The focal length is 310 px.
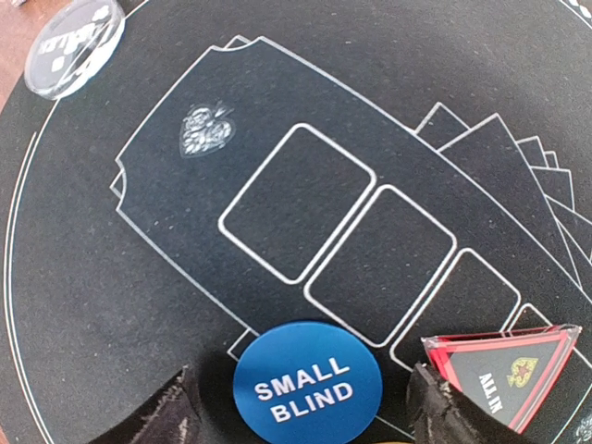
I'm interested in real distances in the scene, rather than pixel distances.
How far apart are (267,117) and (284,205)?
0.104ft

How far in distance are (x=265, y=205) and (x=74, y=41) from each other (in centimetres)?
13.0

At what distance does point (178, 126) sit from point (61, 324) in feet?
0.32

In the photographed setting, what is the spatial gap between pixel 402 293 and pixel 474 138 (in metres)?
0.06

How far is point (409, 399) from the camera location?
0.303ft

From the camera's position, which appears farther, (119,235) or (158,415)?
(119,235)

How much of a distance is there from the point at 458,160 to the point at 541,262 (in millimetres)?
52

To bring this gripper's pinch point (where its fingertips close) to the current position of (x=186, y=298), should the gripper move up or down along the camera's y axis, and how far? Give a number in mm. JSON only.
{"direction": "up", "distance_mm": 28}

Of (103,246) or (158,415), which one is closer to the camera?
(158,415)

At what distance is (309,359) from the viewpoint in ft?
0.30

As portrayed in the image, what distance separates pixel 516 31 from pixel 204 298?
0.18 metres

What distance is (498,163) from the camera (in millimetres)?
99

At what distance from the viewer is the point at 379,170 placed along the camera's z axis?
0.10 m

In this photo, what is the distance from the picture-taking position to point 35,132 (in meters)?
0.11

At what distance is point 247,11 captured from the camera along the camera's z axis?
0.363 ft

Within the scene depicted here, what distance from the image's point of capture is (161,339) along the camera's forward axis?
0.323 ft

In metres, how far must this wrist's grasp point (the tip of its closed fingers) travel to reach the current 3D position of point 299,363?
0.009

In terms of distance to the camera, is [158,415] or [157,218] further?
[157,218]

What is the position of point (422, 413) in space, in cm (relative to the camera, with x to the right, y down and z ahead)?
(3.8, 6.0, 8.0)

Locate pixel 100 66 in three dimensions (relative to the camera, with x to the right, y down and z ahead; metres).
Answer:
(-0.091, -0.070, 0.111)

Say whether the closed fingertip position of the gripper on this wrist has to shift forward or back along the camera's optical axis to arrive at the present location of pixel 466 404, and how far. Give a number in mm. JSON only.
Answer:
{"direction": "back", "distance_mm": 29}

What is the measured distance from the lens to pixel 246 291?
9.9cm

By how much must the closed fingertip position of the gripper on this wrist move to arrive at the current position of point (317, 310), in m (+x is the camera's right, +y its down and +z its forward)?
(0.004, -0.026, 0.005)

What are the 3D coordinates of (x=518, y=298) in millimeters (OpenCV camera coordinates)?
(80, 29, 94)

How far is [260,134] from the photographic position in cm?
10.4
